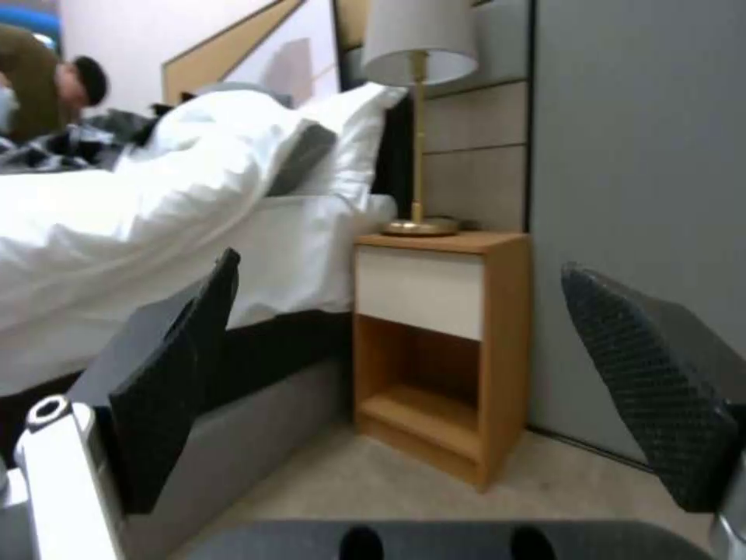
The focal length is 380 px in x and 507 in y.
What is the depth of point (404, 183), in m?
1.21
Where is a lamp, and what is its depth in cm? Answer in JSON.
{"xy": [420, 43], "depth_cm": 84.9}
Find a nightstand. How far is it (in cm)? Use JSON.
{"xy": [441, 302], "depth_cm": 84.9}
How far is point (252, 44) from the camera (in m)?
1.57
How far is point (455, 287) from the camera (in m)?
0.82
